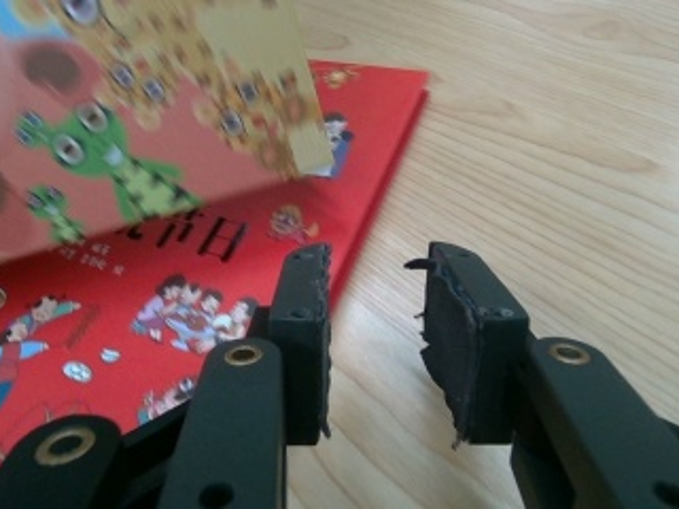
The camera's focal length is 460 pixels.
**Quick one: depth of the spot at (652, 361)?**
Close to 4.5 inches.

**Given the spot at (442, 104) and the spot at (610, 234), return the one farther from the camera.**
Farther: the spot at (442, 104)

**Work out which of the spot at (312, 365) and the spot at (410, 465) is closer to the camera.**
The spot at (312, 365) is in front.

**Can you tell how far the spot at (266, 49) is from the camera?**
4.8 inches.

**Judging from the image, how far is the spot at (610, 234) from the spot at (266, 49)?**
4.4 inches or so.

